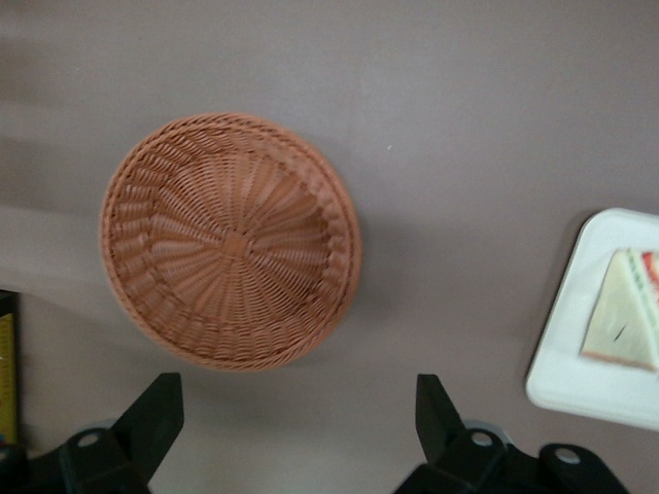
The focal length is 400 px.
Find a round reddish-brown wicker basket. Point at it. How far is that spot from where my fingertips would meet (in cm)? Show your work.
Where the fingertips would meet: at (302, 380), depth: about 16.3 cm
Round reddish-brown wicker basket: at (232, 244), depth: about 48.1 cm
Ahead = object depth - fingertip depth = 48.1 - 16.3 = 31.8 cm
Right of the fingertips: about -10.8 cm
Down from the fingertips: about -6.2 cm
Straight-line distance = sqrt(ahead^2 + right^2 + down^2) = sqrt(31.8^2 + (-10.8)^2 + (-6.2)^2) = 34.2 cm
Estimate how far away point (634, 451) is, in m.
0.54
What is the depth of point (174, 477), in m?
0.58
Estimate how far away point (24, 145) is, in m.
0.48
